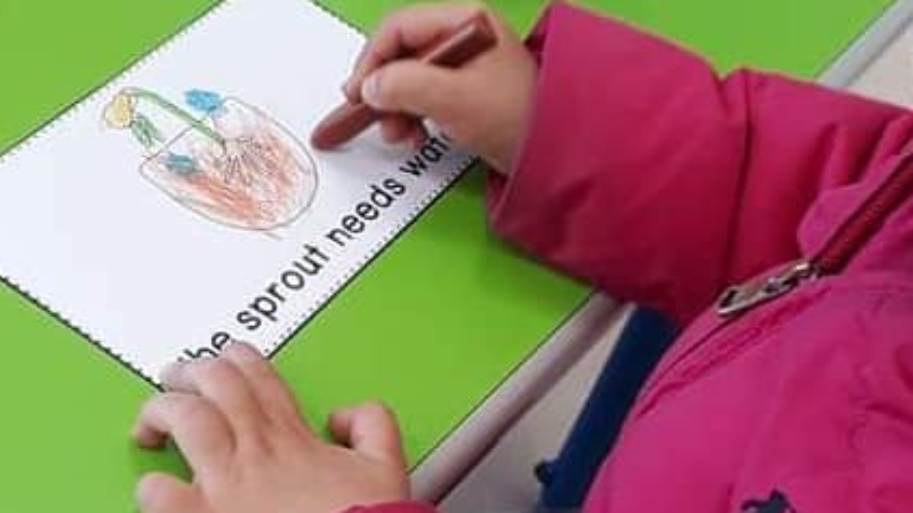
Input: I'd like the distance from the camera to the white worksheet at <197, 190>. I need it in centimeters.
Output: 85.1 centimeters
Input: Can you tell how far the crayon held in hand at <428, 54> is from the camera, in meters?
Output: 0.888 meters
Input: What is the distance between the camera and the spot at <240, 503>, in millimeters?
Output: 774 millimeters
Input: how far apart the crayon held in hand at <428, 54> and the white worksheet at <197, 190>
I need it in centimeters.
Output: 10.2 centimeters
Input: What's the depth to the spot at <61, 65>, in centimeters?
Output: 87.8 centimeters
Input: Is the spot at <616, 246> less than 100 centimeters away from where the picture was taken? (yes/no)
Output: yes
